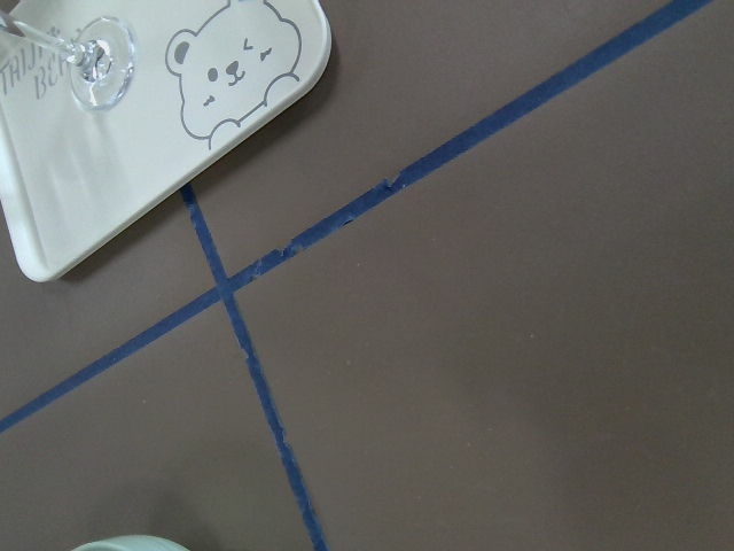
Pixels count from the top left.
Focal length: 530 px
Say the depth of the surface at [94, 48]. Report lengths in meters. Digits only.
0.402

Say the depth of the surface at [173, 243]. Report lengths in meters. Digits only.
0.365

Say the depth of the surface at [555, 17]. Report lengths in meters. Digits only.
0.262

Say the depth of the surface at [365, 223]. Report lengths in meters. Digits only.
0.303

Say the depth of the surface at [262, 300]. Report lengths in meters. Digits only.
0.332

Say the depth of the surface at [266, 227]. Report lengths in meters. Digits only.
0.332

